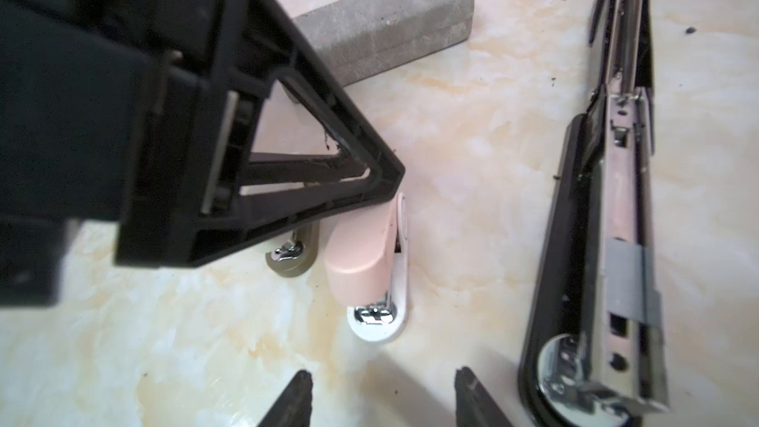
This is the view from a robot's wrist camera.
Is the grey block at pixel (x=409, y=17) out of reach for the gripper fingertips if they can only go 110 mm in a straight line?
yep
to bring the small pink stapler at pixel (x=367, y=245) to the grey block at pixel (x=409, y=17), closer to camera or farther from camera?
farther
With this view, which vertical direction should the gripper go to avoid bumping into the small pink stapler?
down
